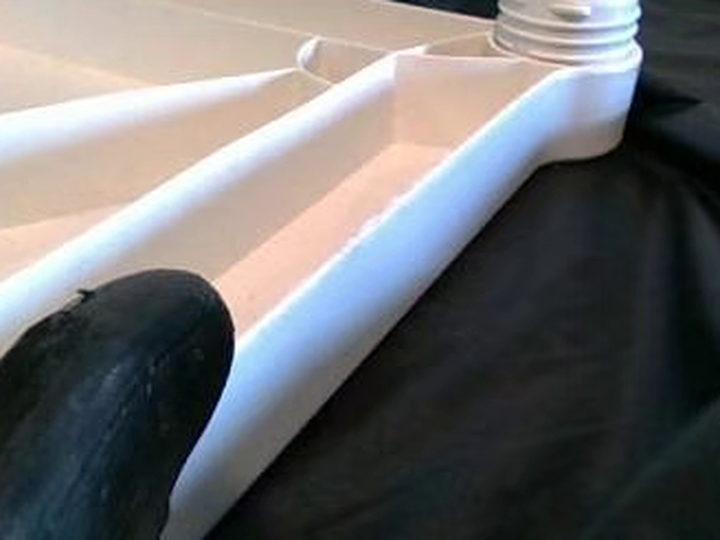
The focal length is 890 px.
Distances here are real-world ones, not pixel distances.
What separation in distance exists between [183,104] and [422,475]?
0.436 feet

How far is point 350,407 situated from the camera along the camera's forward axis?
0.616 feet

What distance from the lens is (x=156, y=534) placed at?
0.086 m

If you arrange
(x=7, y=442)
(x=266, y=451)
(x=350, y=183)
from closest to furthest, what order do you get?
(x=7, y=442) < (x=266, y=451) < (x=350, y=183)

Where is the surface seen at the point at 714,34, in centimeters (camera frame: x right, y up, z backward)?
(16.0, 10.7, -38.5)

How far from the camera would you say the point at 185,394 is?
0.088 m

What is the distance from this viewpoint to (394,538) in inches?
6.14

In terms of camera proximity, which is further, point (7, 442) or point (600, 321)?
point (600, 321)

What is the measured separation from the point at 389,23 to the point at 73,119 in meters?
0.128

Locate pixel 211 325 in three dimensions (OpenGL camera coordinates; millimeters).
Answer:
(-15, -6, -95)

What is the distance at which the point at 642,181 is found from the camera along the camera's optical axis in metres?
0.299

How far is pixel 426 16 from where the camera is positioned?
1.011ft

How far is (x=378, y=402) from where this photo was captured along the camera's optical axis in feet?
0.622

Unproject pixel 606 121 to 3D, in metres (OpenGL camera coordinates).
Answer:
(0.084, 0.051, -0.295)

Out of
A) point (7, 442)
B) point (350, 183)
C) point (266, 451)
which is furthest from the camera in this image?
point (350, 183)

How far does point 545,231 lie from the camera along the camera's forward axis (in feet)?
0.877

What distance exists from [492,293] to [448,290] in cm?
1.2

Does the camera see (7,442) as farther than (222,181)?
No

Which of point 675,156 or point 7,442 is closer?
point 7,442

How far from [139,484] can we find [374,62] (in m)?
0.231

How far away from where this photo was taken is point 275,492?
167 millimetres

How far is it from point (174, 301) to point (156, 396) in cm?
1.1

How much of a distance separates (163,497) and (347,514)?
0.263 feet
